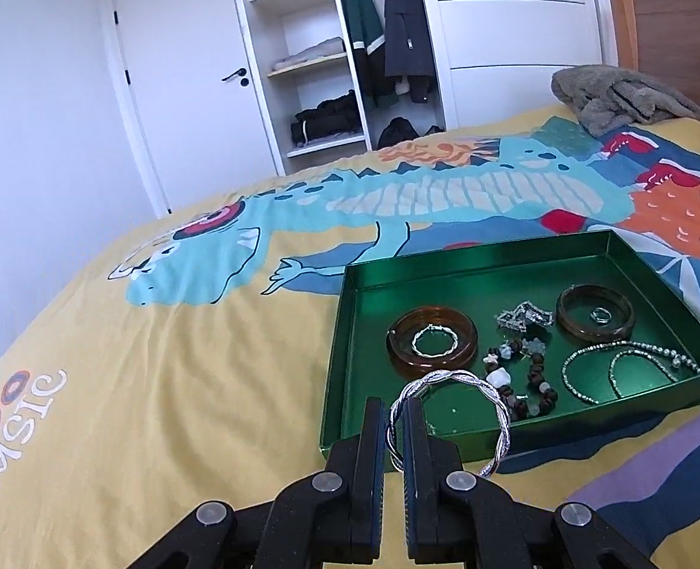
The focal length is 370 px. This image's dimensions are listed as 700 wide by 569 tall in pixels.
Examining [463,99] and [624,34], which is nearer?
[624,34]

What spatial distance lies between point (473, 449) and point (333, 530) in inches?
6.37

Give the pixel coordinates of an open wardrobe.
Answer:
[337,31]

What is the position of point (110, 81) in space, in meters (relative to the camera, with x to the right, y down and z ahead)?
(-1.608, -1.340, 1.806)

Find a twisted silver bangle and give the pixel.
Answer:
[497,403]

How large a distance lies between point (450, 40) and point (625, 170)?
1014 millimetres

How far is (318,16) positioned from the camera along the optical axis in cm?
160.3

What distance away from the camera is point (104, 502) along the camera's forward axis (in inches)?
8.96

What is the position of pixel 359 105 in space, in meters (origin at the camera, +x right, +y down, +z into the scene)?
(0.023, -0.749, 1.434)

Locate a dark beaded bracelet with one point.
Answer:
(530, 376)

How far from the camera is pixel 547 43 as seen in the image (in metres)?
1.116

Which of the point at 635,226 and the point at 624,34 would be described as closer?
the point at 635,226

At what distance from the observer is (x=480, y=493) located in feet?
0.226

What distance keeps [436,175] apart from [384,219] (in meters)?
0.209

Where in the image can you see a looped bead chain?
[627, 361]

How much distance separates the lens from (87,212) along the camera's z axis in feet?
5.554

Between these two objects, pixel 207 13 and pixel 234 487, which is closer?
pixel 234 487

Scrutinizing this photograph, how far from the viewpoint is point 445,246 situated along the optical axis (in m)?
0.431

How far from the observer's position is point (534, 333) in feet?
0.935

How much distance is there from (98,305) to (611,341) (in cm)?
78.1

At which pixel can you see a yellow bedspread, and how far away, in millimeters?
(143, 412), 314 millimeters

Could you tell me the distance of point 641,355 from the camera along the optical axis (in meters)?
0.227

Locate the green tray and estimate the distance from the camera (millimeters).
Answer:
[338, 346], 298 millimeters
